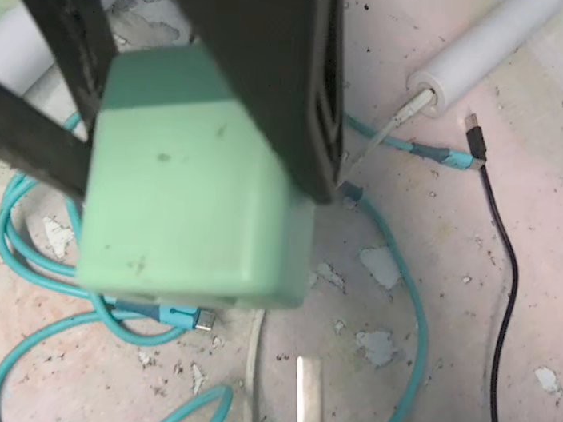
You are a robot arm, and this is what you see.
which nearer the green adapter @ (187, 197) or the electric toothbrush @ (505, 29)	The green adapter
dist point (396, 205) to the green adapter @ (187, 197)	0.187m
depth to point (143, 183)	0.100m
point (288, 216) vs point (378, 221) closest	Point (288, 216)
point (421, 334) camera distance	0.253m
